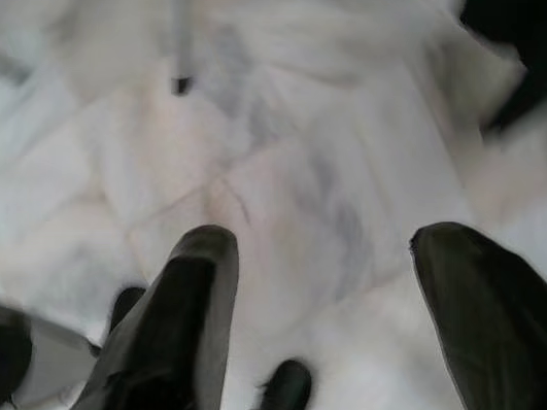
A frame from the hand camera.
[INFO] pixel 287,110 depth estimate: 0.734m.
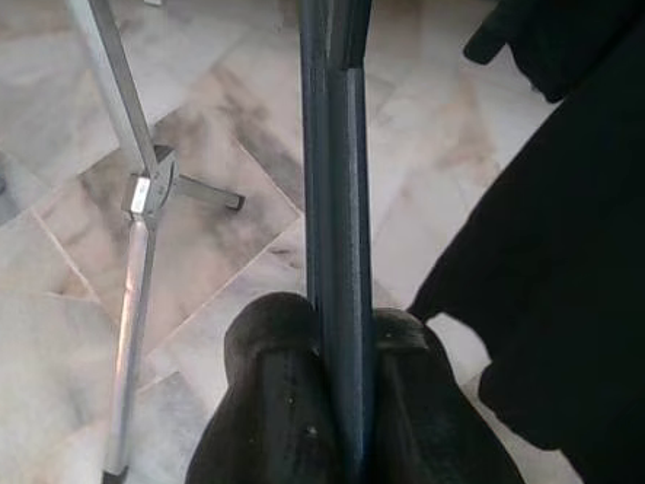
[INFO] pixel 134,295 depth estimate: 0.614m.
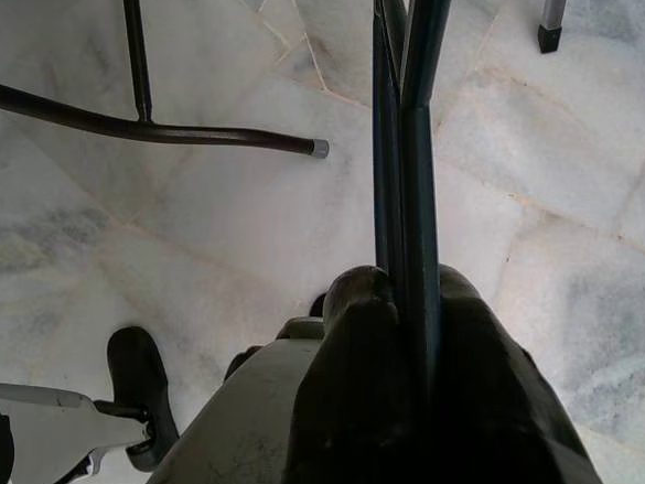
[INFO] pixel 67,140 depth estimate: 0.660m.
